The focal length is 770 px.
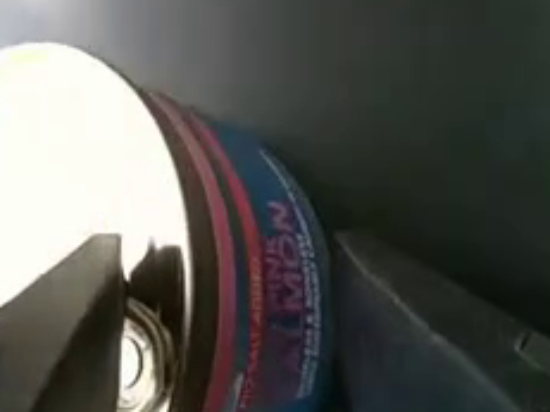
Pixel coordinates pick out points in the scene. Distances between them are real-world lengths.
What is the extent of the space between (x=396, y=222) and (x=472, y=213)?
1.3cm

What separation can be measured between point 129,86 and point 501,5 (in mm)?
61

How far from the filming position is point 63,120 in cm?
12.1

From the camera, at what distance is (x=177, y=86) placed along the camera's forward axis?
0.537 feet

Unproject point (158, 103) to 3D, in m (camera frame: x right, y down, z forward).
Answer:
(-0.018, -0.015, 0.115)

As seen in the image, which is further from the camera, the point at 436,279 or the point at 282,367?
the point at 282,367

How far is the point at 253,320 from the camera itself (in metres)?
0.111

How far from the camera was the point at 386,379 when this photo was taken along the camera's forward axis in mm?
90

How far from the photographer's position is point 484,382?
7.1 centimetres

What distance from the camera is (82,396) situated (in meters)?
0.073

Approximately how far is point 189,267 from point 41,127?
42mm

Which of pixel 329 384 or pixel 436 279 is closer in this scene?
pixel 436 279

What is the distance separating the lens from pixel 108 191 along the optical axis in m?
0.113

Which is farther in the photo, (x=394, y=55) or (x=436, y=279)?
(x=394, y=55)

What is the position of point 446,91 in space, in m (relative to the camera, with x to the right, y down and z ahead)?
(0.027, -0.019, 0.130)

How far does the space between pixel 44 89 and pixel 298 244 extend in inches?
1.93

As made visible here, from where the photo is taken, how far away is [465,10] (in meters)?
0.130

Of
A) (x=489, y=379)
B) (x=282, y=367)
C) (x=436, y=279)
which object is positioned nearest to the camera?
(x=489, y=379)

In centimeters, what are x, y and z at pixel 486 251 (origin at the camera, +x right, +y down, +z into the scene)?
(3.1, 0.7, 12.3)

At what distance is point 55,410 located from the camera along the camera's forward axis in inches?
2.51

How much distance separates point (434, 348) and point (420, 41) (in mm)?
69

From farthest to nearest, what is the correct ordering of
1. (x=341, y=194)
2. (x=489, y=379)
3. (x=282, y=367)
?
(x=341, y=194), (x=282, y=367), (x=489, y=379)

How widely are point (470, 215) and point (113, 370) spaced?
6.2 centimetres
